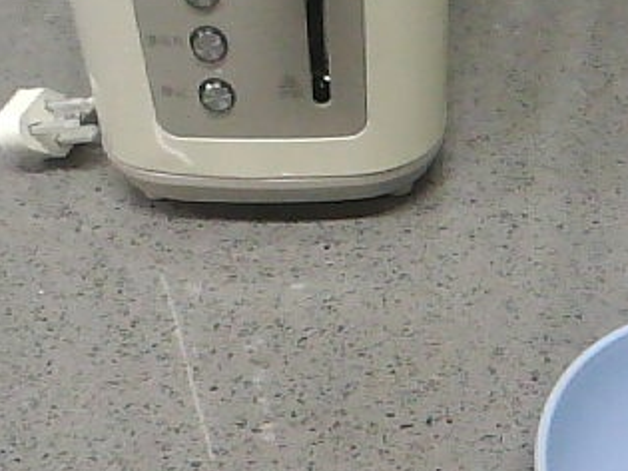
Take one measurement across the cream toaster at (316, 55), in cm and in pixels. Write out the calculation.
Physical size ≈ 14.0 cm
Endpoints: (84, 55), (445, 55)
Size in pixels = 445 - 84 = 361 px
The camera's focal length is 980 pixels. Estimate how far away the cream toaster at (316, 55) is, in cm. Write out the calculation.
Distance = focal length · physical size / size in pixels = 980 · 14.0 / 361 = 38.0 cm
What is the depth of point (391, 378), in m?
0.352
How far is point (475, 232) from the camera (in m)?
0.417
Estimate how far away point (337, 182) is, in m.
0.404
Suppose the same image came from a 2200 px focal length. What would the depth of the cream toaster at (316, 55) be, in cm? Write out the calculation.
Distance = focal length · physical size / size in pixels = 2200 · 14.0 / 361 = 85.3 cm
